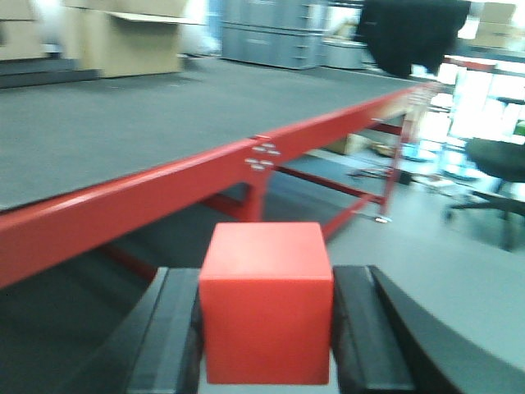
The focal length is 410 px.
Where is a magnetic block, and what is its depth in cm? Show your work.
Position in the image: (267, 279)
Opposite edges: (201, 303), (331, 303)
Span in the image = 331 - 201 = 130 px
True span ≈ 3.3 cm
Distance = focal length * true span / span in the image = 410 * 3.3 / 130 = 10.4 cm
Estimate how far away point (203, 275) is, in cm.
9.9
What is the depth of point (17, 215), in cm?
59.9
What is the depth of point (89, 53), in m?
1.335
